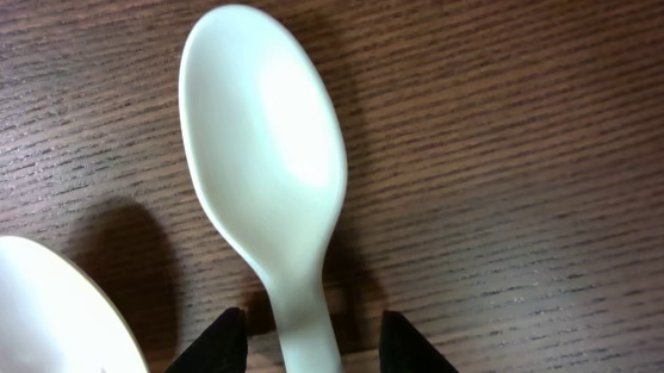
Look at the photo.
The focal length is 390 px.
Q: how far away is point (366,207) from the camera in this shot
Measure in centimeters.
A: 9.3 cm
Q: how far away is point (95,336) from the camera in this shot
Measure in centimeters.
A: 9.3 cm
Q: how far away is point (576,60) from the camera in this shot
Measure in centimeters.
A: 8.8 cm
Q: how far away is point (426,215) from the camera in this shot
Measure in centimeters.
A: 9.4 cm
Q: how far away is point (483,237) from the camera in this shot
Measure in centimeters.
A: 9.6 cm
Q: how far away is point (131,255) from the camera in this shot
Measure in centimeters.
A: 9.4 cm
